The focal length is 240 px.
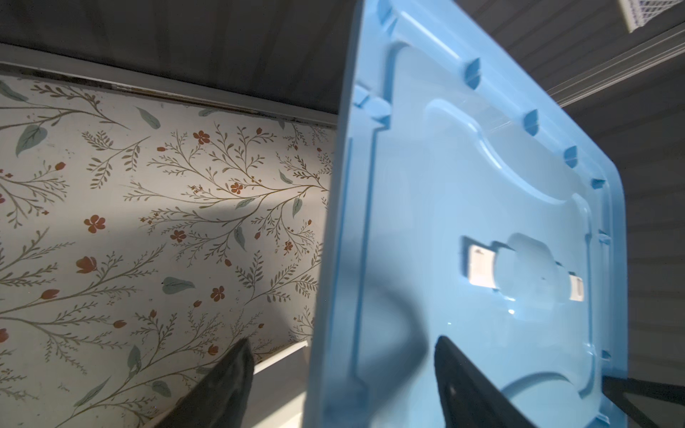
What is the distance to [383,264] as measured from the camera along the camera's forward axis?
9.6 cm

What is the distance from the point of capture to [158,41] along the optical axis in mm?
286

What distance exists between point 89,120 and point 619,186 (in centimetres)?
54.4

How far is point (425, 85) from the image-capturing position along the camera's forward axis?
119 mm

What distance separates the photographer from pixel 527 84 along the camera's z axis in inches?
6.07

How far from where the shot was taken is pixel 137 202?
0.276m

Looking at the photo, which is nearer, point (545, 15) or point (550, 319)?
point (550, 319)

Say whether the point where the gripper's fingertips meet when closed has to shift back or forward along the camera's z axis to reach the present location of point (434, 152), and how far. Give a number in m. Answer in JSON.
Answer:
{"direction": "forward", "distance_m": 0.024}

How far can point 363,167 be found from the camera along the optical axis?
0.304ft

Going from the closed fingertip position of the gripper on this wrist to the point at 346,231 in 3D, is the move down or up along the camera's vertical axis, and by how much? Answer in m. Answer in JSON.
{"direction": "up", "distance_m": 0.045}

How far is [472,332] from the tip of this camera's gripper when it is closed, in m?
0.072

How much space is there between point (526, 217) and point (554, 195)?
4.6cm

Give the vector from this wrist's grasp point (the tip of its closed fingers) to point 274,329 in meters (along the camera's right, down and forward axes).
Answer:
(-0.094, 0.098, 0.238)

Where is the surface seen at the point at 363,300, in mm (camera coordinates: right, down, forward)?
(7, 29, 88)

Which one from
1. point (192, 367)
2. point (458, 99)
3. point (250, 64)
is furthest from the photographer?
point (250, 64)

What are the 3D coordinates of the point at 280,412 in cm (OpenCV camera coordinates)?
(-4.3, 12.5, 16.3)

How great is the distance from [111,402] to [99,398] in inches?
0.44

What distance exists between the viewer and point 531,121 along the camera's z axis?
164mm

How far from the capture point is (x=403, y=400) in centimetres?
9.6

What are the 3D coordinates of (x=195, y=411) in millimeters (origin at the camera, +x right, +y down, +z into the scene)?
(-38, 47, 61)

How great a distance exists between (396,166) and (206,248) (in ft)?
0.946

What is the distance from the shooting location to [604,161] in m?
0.212

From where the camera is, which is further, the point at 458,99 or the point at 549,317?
the point at 549,317

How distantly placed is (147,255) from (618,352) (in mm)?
475

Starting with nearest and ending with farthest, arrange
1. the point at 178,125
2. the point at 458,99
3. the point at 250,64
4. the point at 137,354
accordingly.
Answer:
the point at 458,99 < the point at 137,354 < the point at 178,125 < the point at 250,64

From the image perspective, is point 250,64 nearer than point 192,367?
No

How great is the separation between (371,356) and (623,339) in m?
0.273
